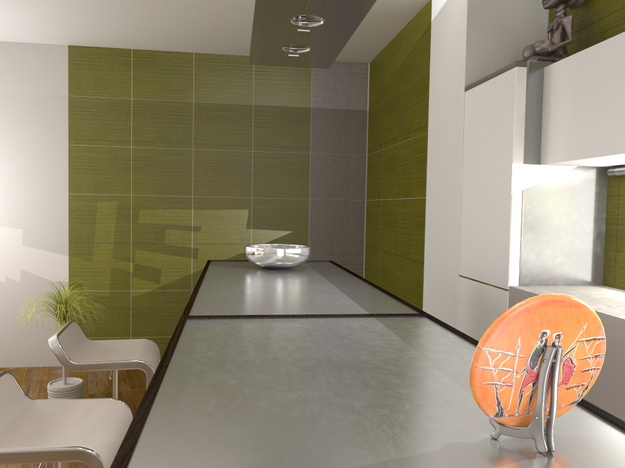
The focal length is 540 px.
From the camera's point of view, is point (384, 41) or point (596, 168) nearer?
point (596, 168)

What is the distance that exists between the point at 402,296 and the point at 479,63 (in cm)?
172

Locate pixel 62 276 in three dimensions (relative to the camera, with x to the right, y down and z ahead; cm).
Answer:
(-215, 37, 466)

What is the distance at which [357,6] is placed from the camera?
1.52m

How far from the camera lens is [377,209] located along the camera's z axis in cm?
462

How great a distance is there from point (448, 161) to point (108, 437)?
228cm

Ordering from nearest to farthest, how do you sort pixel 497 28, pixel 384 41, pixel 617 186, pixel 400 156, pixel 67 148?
pixel 617 186, pixel 497 28, pixel 400 156, pixel 384 41, pixel 67 148

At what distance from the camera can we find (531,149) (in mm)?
2415

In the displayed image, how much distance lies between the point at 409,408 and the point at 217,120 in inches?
169

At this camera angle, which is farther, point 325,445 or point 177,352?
point 177,352

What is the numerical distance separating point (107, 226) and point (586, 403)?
4.47 m

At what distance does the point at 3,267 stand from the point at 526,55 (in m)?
4.30

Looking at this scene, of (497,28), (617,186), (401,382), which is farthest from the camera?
(497,28)

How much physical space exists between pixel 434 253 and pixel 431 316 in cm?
192

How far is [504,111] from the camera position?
8.15 ft

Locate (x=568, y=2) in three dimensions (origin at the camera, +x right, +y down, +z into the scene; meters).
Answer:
(1.24, -1.12, 2.62)

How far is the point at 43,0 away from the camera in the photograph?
11.8 ft

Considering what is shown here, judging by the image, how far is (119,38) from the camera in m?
4.35

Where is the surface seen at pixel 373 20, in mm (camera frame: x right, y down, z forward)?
(429, -1512, 3827)

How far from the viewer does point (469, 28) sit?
290 centimetres

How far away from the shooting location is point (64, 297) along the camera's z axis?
365cm

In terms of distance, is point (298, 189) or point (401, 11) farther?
point (298, 189)

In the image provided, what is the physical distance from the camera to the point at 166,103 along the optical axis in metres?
4.71
